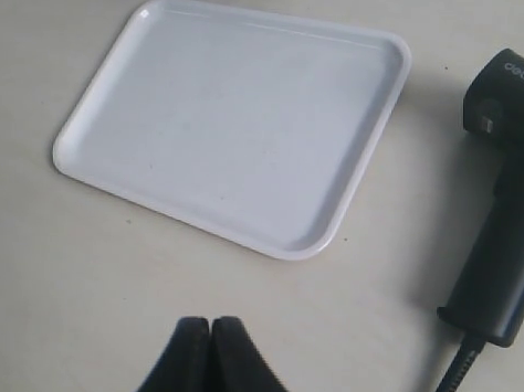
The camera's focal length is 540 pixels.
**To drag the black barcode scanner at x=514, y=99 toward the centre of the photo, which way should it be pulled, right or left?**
left

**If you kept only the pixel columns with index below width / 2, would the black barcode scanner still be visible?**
no

